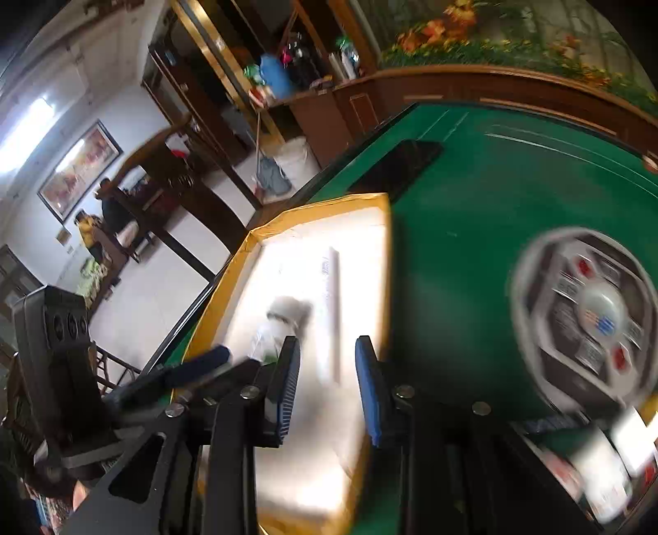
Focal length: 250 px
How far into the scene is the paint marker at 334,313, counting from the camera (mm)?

220 millimeters.

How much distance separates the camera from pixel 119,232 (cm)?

257.7 centimeters.

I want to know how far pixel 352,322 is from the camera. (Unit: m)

0.210 meters.

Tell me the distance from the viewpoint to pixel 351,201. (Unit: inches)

9.9 inches.

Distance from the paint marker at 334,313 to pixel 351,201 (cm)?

11.6 centimeters.

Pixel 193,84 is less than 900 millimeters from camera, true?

Nope.

